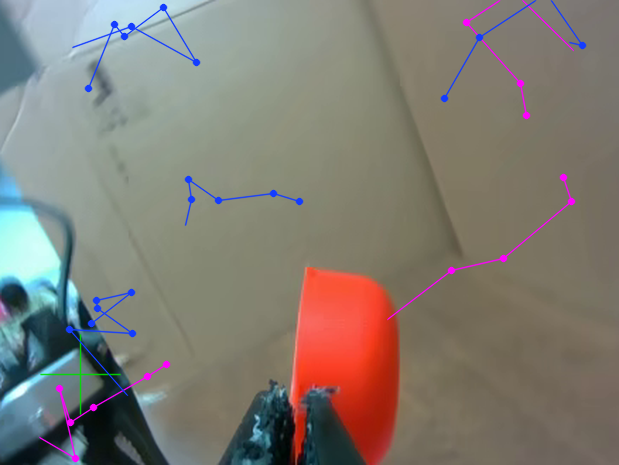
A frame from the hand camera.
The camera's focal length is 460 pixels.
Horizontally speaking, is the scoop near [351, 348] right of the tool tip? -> Yes
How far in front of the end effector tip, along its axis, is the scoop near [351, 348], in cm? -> 2
